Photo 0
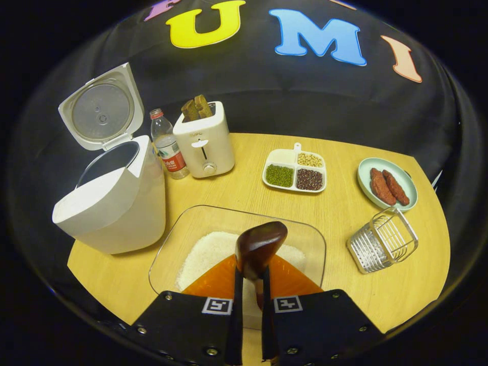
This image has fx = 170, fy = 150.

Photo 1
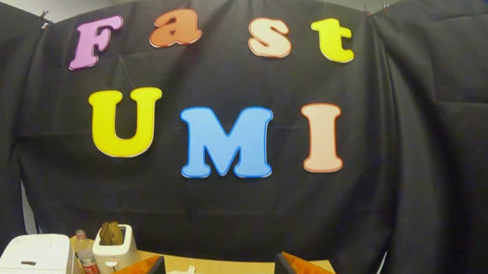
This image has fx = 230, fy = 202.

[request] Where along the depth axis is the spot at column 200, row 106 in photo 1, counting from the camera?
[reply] About 0.827 meters.
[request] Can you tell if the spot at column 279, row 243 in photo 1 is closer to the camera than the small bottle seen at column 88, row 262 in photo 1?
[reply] no
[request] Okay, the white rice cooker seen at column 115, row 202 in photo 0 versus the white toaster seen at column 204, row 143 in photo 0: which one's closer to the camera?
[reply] The white rice cooker is closest.
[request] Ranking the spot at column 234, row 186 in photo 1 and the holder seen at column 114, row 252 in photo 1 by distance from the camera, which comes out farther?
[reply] The spot at column 234, row 186 in photo 1 is further.
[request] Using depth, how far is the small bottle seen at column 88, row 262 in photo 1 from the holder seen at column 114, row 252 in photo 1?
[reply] Approximately 0.120 meters.
